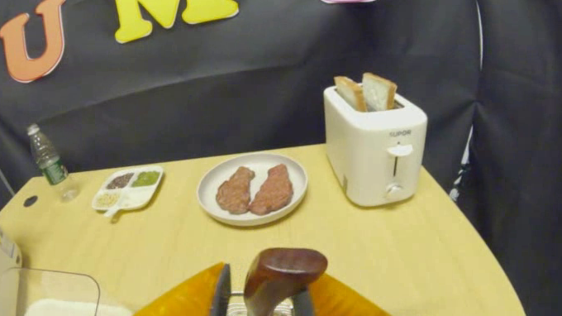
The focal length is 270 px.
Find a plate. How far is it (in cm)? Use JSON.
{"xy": [259, 162], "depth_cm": 57.4}
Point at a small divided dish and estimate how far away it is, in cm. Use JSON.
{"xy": [126, 191], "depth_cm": 55.7}
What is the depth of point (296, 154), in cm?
61.1
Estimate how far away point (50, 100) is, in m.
0.686
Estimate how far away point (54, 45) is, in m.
0.596
